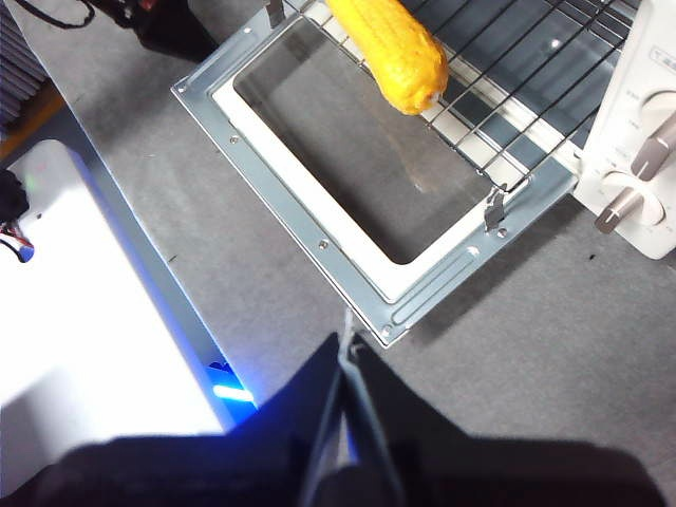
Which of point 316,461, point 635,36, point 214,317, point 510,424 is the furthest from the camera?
point 214,317

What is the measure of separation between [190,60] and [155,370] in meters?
0.287

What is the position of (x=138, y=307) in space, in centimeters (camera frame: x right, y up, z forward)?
(-17.6, -4.8, 40.6)

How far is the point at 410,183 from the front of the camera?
37.4 cm

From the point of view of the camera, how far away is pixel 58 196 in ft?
1.515

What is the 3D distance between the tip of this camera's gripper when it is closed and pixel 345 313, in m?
0.222

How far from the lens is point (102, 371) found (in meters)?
0.399

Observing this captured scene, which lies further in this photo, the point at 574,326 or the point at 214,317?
the point at 214,317

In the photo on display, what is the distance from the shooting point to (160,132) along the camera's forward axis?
0.451 m

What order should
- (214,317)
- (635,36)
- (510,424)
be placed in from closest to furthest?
(635,36) → (510,424) → (214,317)

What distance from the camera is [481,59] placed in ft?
1.207

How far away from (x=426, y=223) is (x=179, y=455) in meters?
0.321

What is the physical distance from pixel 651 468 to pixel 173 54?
49.3 centimetres

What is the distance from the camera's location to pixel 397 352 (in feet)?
1.125

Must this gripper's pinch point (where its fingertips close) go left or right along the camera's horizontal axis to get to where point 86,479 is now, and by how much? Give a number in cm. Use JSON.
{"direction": "left", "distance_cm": 2.9}

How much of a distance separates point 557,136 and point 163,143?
13.37 inches

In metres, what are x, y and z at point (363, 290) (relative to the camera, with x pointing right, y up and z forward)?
(0.012, -0.026, 0.318)

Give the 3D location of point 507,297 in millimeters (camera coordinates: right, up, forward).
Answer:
(112, -32, 333)

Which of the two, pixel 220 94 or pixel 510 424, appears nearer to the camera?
pixel 510 424

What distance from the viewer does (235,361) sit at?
1.217ft

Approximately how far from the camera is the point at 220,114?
38.7 cm

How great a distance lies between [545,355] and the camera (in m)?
0.317

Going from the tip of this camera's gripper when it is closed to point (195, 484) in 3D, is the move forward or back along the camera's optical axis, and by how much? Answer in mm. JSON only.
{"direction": "back", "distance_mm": 81}

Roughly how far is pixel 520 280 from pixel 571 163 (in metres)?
0.088

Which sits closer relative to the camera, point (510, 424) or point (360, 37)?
point (360, 37)

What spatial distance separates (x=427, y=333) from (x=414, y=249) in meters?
0.063

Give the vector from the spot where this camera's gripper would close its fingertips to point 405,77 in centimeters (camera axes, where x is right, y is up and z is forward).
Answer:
(3.3, 12.3, 13.2)
